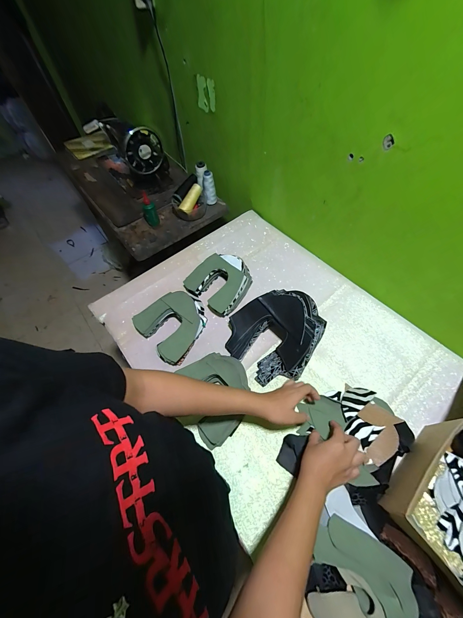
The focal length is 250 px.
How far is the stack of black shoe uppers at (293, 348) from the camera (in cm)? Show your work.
Edges: (229, 325), (326, 325)
Actual size ≈ 22.9 cm
Size in the image = 326 − 229 = 97 px
Depth = focal length × actual size / size in the image = 250 × 22.9 / 97 = 59.0 cm
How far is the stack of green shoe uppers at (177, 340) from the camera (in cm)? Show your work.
Edges: (145, 338), (193, 297)
Actual size ≈ 15.9 cm
Size in the image = √((193 − 145)² + (338 − 297)²) = 63 px
Depth = focal length × actual size / size in the image = 250 × 15.9 / 63 = 63.1 cm
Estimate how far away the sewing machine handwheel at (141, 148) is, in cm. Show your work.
Edges: (143, 126), (143, 175)
Actual size ≈ 16.5 cm
Size in the image = 175 − 126 = 49 px
Depth = focal length × actual size / size in the image = 250 × 16.5 / 49 = 84.2 cm
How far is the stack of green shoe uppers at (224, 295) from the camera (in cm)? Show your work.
Edges: (243, 261), (207, 306)
Actual size ≈ 16.0 cm
Size in the image = √((243 − 207)² + (306 − 261)²) = 58 px
Depth = focal length × actual size / size in the image = 250 × 16.0 / 58 = 69.0 cm
